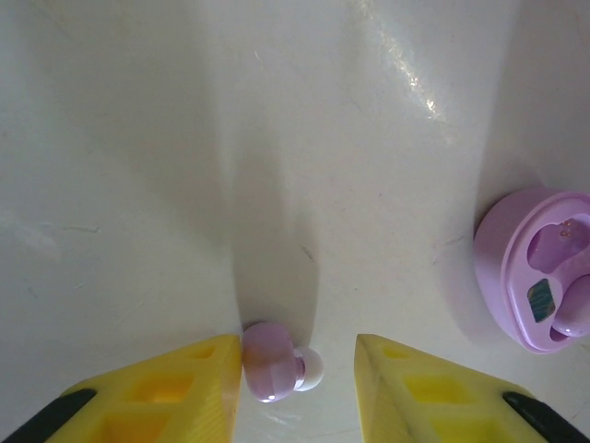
Q: For a narrow frame that holds only half the photo, right or left, which half should go in so the open purple charging case at (539,271) is included?
A: right
Q: Pushing it toward the image centre, which direction does the open purple charging case at (539,271) go: left or right?
A: left
